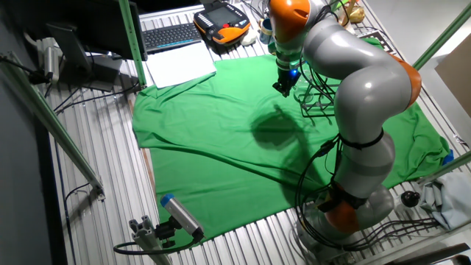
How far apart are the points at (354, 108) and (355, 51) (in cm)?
18.0
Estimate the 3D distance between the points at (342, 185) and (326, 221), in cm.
12.9
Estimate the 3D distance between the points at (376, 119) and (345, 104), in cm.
7.9
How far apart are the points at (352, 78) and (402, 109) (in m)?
0.14
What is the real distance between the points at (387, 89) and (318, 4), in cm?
41.2
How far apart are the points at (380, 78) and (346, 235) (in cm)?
47.8
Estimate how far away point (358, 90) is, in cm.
75.4
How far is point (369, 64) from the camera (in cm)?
83.1
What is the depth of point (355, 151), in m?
0.86
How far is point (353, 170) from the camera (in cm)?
89.6
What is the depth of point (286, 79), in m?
1.25
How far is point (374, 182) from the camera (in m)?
0.89
